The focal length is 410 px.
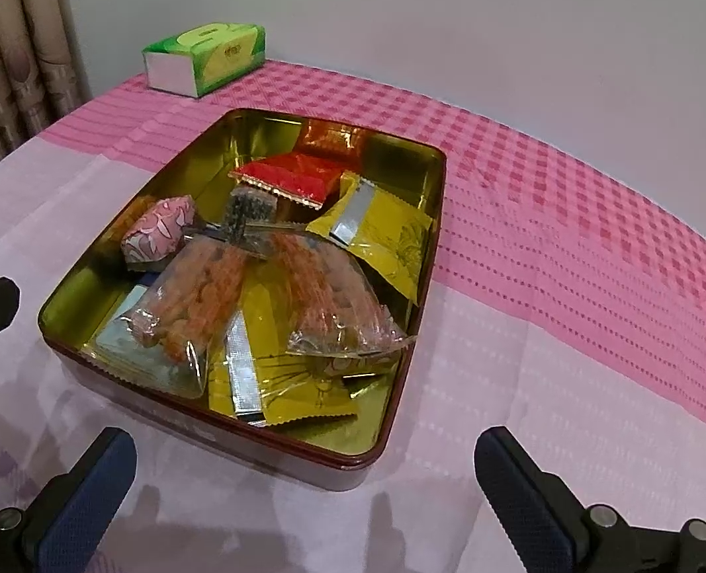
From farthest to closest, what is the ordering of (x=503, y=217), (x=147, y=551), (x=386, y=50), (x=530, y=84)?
(x=386, y=50)
(x=530, y=84)
(x=503, y=217)
(x=147, y=551)

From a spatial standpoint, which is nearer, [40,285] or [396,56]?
[40,285]

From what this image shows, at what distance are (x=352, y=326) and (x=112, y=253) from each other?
0.14 metres

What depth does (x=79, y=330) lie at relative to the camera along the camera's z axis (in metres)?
0.18

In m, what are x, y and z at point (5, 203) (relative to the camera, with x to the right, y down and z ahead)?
(-0.318, -0.086, 0.272)

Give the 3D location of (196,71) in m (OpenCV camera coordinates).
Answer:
(-0.166, -0.243, 0.384)

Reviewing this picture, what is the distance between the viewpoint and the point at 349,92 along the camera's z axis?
0.45 meters

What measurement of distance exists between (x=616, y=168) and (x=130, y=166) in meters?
0.53

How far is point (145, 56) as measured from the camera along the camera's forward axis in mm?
391

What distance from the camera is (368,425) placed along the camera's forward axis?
192 mm

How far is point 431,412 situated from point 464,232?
0.15 metres

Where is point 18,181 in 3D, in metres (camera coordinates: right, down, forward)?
(-0.324, -0.112, 0.293)

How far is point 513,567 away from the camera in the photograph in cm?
15.1

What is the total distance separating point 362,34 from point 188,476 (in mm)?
497

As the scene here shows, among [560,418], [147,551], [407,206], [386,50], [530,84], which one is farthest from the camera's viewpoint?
[386,50]

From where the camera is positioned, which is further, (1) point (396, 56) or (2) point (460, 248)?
(1) point (396, 56)

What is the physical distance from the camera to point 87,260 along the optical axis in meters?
0.18

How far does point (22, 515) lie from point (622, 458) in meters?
0.28

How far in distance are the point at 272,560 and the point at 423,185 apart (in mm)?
267

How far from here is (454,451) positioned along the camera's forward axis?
0.621 feet

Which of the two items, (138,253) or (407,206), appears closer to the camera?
(138,253)

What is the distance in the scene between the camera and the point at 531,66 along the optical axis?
38.2 centimetres

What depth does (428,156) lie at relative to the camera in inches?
11.15
